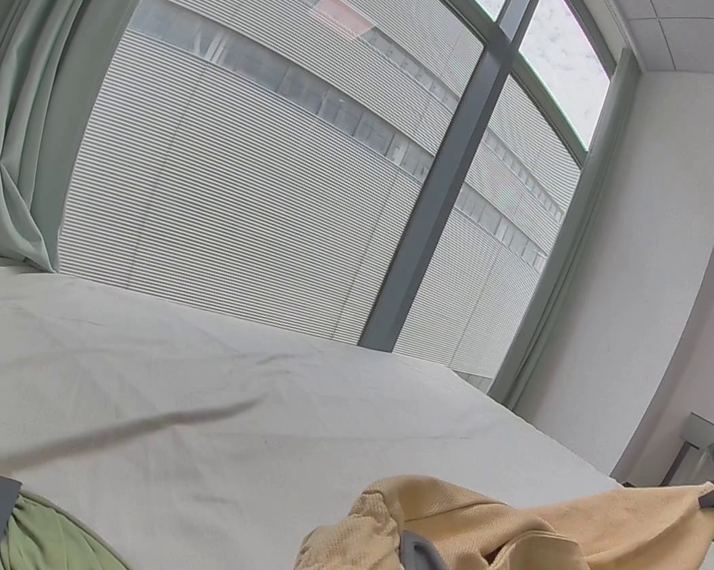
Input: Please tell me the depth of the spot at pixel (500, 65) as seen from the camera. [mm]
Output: 1495 millimeters
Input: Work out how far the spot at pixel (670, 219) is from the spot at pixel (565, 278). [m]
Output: 0.743 meters
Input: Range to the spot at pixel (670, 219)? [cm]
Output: 160.4 centimeters
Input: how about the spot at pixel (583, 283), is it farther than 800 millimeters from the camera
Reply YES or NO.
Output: YES
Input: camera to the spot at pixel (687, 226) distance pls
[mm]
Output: 1519 millimeters
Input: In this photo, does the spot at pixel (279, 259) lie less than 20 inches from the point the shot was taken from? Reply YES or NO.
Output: NO
